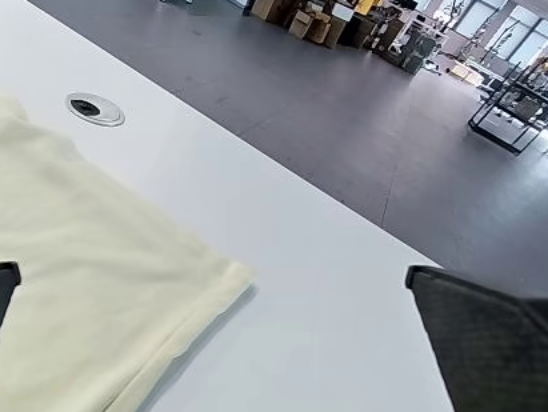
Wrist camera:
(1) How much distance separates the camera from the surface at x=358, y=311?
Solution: About 13.6 in from the camera.
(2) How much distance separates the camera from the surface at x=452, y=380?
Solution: About 3.4 in from the camera.
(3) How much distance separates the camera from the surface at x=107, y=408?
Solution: About 7.1 in from the camera.
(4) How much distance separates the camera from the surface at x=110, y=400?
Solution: About 7.2 in from the camera.
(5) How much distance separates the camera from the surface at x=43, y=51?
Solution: About 17.7 in from the camera.
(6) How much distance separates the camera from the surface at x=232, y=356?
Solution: About 9.6 in from the camera.
